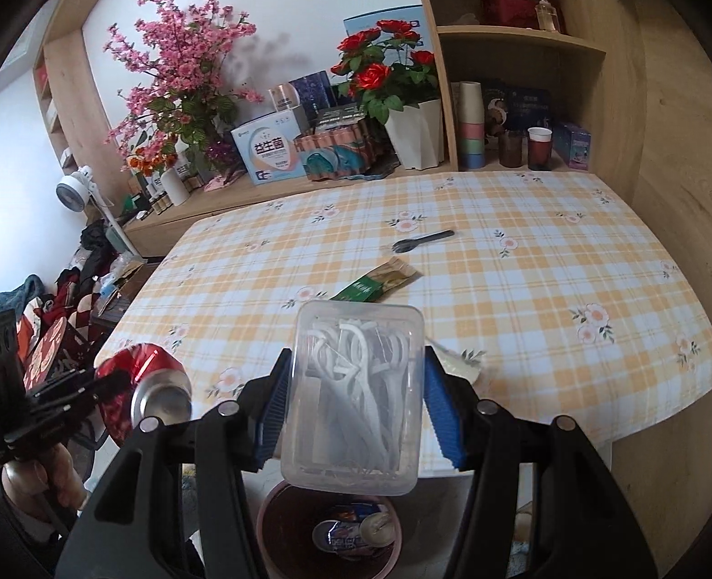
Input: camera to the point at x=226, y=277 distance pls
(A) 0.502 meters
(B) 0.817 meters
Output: A
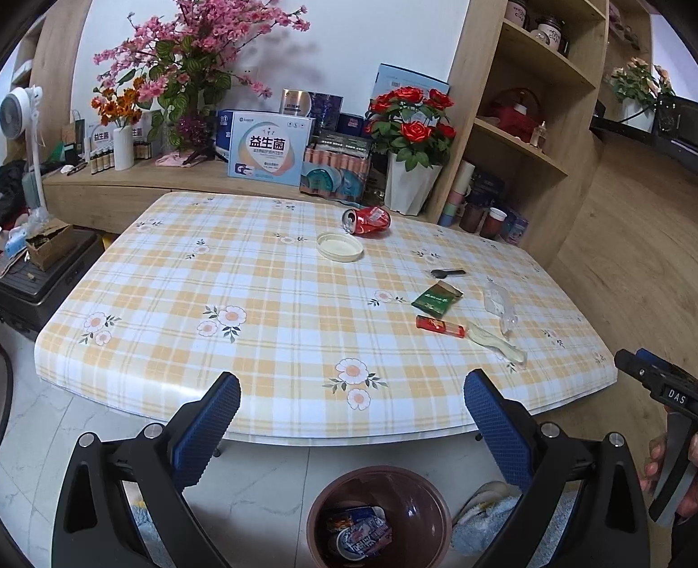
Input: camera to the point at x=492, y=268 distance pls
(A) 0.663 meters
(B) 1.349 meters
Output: A
